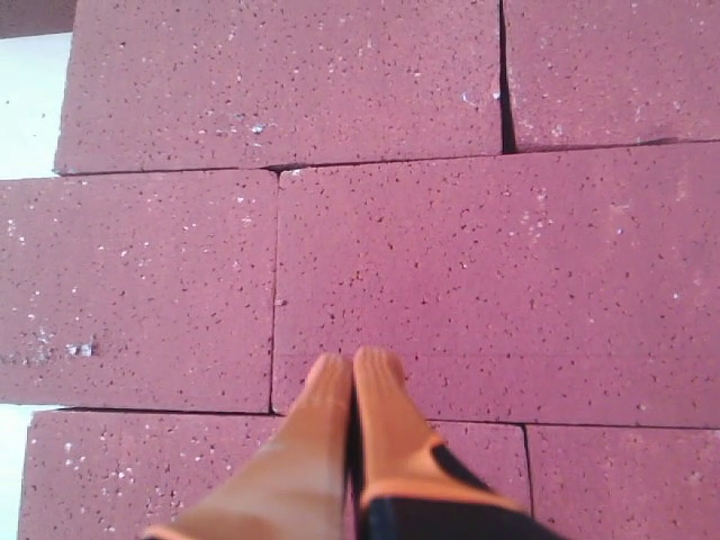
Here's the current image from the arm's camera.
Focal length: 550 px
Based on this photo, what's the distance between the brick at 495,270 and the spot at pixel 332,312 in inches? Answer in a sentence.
I'd say 3.1 inches.
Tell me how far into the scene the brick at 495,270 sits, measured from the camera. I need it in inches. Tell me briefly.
9.9 inches from the camera.
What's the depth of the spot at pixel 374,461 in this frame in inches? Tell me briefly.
Depth: 3.0 inches.
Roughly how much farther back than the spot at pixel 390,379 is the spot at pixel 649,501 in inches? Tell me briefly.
4.7 inches behind.
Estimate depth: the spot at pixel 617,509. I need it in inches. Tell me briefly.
About 8.8 inches.
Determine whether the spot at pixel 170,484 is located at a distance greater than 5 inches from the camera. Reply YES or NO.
YES
